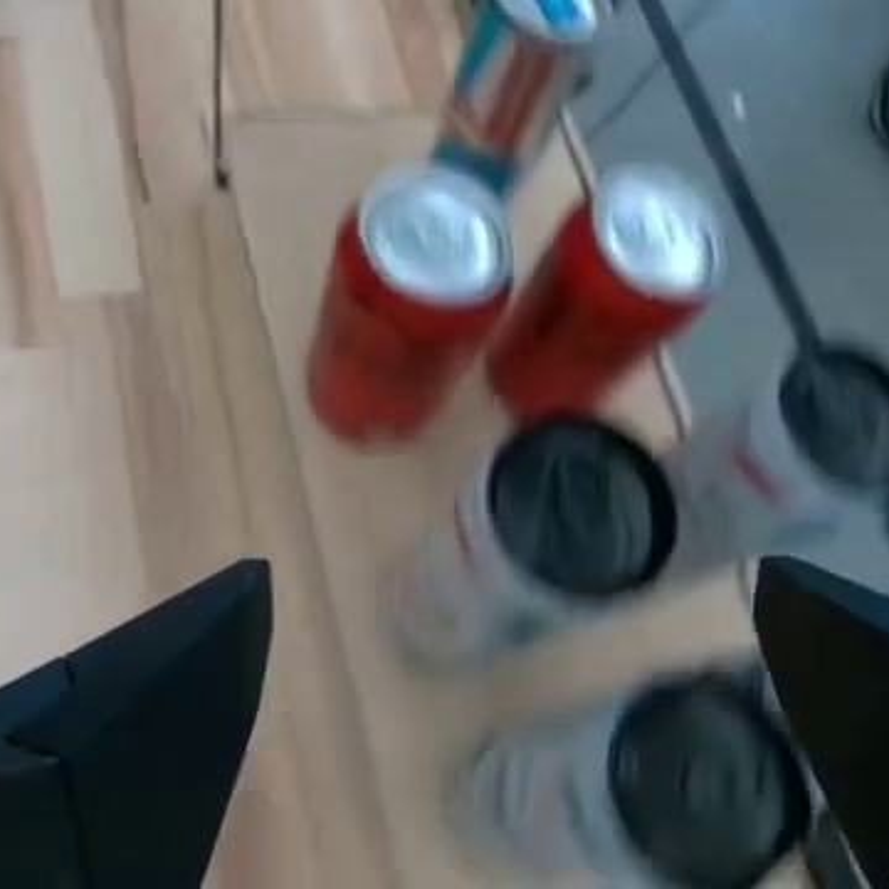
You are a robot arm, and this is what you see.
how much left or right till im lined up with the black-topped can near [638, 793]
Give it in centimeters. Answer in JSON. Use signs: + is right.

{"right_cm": 3.4}

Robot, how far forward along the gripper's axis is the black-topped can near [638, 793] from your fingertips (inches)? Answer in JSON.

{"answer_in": 2.0}

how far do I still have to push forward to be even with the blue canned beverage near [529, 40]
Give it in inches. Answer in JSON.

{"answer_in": 9.8}

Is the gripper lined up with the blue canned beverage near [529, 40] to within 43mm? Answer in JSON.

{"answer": false}

